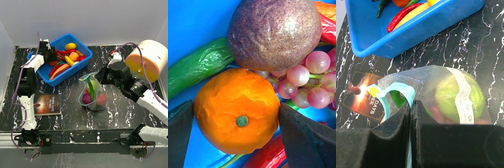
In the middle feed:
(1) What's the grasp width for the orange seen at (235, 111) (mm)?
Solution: About 61 mm.
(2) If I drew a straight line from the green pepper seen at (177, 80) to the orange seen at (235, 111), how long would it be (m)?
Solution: About 0.058 m.
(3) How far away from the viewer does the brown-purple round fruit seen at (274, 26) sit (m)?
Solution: About 0.091 m.
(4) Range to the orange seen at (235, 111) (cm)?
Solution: About 12.3 cm.
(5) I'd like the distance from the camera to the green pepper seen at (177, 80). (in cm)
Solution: About 14.7 cm.
